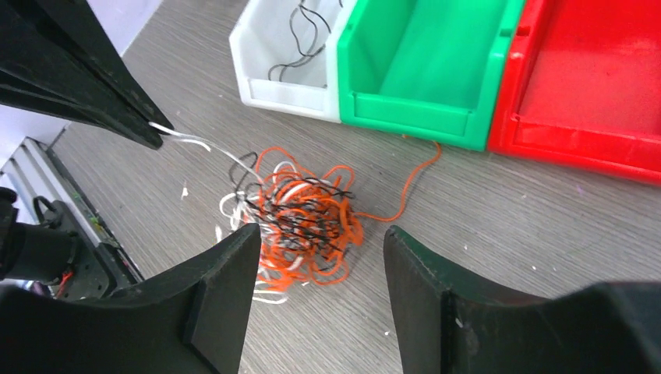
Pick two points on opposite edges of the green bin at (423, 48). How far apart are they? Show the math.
Real size ≈ 11.9 cm
Edges: (338, 42), (501, 75)
Size in the image = √((501 − 338)² + (75 − 42)²) = 166 px
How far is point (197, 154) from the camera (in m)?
0.40
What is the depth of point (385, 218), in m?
0.28
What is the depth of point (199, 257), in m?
0.10
